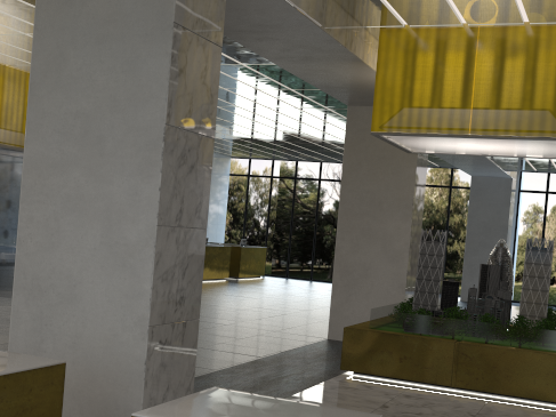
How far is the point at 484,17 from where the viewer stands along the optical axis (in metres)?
16.1

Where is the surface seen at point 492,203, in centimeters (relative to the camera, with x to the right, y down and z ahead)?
(877, -16, 4446)

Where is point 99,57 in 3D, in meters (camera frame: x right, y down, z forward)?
(-1.79, -1.54, 9.85)

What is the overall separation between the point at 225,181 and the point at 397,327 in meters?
33.5

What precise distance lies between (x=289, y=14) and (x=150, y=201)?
5083 mm

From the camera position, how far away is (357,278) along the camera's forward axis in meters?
23.1

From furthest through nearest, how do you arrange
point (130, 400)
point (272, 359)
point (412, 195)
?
point (412, 195)
point (272, 359)
point (130, 400)

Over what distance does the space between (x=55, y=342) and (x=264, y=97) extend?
57.7 feet

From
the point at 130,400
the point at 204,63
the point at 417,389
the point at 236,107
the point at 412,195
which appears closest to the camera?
the point at 130,400

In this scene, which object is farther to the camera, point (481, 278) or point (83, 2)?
point (481, 278)

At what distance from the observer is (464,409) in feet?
50.2

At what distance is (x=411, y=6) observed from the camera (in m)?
15.4

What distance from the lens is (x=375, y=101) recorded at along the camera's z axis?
56.1ft

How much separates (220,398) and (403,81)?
10.6 metres

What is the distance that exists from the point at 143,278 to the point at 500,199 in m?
36.3

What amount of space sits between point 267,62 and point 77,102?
11459mm

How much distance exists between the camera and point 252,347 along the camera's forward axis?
19.9 meters

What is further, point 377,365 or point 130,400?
point 377,365

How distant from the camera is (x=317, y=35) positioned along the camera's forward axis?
15218mm

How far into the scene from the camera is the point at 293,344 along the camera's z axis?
2133 centimetres

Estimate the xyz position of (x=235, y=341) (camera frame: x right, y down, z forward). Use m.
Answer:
(-0.91, 2.79, 20.79)

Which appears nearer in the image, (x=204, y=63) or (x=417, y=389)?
(x=204, y=63)

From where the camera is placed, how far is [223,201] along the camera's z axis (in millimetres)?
50388
